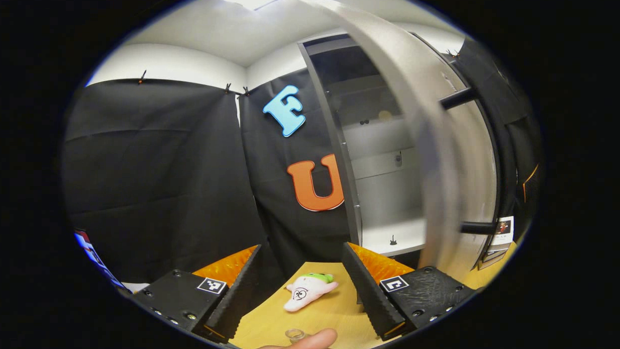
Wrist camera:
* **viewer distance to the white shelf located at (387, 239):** 31.1cm
